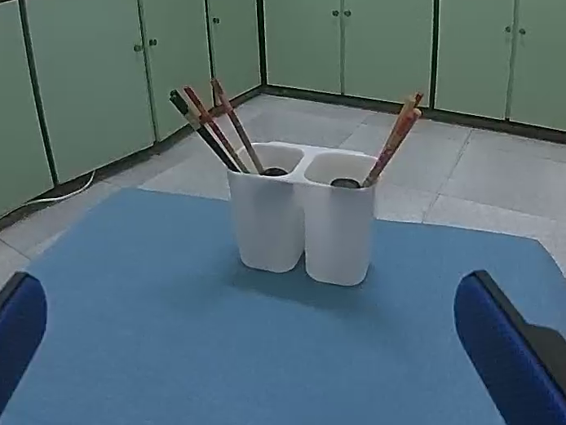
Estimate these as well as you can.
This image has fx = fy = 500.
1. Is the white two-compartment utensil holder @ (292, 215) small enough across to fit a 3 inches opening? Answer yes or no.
No
